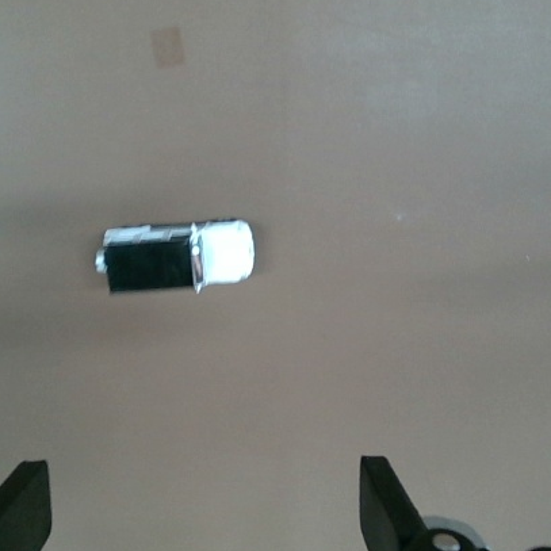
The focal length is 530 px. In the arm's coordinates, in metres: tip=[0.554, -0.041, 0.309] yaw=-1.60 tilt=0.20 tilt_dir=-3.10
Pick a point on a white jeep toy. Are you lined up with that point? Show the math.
White jeep toy: pixel (176, 255)
Going straight down, the gripper lands at: (223, 245)
Offset right in the picture ≈ -0.038 m
Offset up in the picture ≈ -0.003 m
Picture right, in the arm's axes = (cos(yaw), sin(yaw)) = (cos(-1.60), sin(-1.60)) = (-0.029, -1.000)
Picture up, in the arm's axes = (-sin(yaw), cos(yaw)) = (1.000, -0.029)
Move = offset right × picture right + offset up × picture up = -0.038 × (-0.029, -1.000) + (-0.003) × (1.000, -0.029) = (-0.002, 0.038) m
New position = tip + move = (0.554, -0.041) + (-0.002, 0.038) = (0.552, -0.003) m
Length of the move = √((-0.002)² + 0.038²) = 0.038 m
Lined up (within 0.02 m)? 0.038 ≥ 0.02, so no
